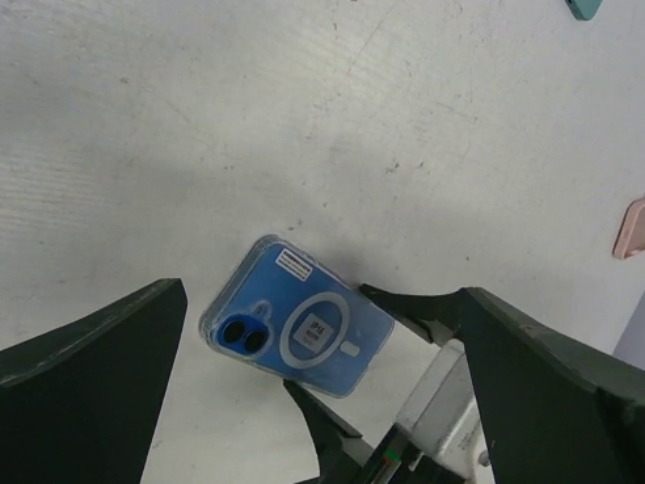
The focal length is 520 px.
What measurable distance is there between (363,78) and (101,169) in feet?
0.49

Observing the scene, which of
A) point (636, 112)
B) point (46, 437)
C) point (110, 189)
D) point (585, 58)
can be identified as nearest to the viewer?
point (46, 437)

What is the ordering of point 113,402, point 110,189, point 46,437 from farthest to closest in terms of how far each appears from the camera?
point 110,189 > point 113,402 > point 46,437

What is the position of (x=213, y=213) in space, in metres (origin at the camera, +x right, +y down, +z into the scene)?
(-0.057, -0.015, 0.272)

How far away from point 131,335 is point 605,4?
1.484ft

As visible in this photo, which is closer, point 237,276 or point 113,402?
point 113,402

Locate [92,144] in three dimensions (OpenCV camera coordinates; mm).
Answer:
(-99, -42, 223)

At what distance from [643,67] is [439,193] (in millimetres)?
285

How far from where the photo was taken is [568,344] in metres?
0.10

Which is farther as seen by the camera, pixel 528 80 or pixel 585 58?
pixel 585 58

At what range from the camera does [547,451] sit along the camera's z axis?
0.09 metres

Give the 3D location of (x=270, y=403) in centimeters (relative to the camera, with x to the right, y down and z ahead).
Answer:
(-3.6, 11.2, 36.0)

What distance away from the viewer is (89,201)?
0.23m

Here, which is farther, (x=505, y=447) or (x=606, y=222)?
(x=606, y=222)

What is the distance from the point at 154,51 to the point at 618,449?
0.22m

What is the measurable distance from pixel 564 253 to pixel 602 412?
52.3 centimetres

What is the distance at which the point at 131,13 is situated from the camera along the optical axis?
0.21 meters

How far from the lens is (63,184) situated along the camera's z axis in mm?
223

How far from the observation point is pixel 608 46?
434 millimetres

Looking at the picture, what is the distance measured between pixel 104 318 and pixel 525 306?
50.2 centimetres

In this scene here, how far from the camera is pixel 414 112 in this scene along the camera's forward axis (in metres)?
0.33

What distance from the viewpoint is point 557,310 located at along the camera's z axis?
0.60 meters

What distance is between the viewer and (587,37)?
410 millimetres
